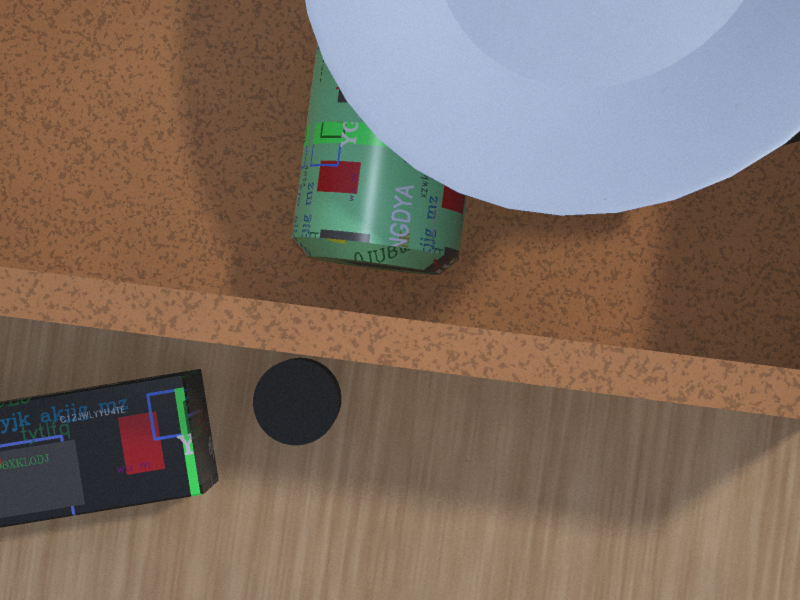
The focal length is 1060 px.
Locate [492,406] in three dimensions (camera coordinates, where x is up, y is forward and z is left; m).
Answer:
(-0.042, 0.420, -0.037)

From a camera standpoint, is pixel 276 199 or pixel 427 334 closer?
pixel 427 334

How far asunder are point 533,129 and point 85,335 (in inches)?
7.99

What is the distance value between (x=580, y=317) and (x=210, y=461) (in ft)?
0.51

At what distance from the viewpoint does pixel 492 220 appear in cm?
41.9

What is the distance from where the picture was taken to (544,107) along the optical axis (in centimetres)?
32.5

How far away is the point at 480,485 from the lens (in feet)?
1.38

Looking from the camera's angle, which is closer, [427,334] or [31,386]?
[427,334]

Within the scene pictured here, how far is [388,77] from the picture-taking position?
336 mm

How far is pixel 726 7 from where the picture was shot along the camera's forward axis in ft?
1.01

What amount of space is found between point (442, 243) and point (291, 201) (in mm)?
79

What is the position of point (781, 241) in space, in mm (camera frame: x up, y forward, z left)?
(23, 419, -150)

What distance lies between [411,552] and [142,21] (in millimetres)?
235

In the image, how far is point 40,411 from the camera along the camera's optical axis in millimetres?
385

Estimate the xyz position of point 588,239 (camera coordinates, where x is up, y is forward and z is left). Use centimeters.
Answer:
(2.4, 41.9, -7.4)

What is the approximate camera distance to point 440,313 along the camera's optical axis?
0.42 meters

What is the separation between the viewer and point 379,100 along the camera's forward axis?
0.33 m

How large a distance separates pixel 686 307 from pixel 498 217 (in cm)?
8.2

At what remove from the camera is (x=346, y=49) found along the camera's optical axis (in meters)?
0.34

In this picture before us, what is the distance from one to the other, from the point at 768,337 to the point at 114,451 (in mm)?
254
